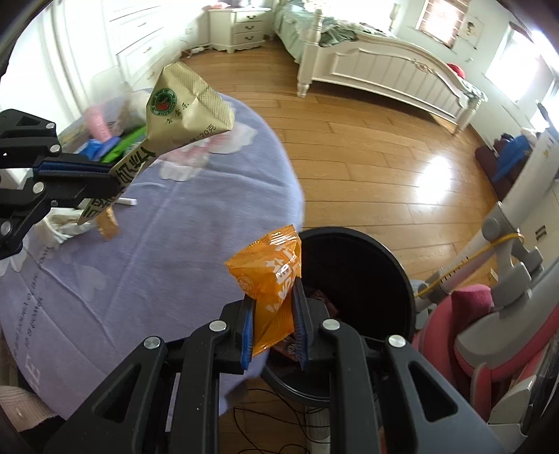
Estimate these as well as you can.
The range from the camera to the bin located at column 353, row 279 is 42 cm.
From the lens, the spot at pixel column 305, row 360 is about 7 cm away.
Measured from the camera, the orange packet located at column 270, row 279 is 10 cm away.
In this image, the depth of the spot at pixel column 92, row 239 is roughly 18 cm.
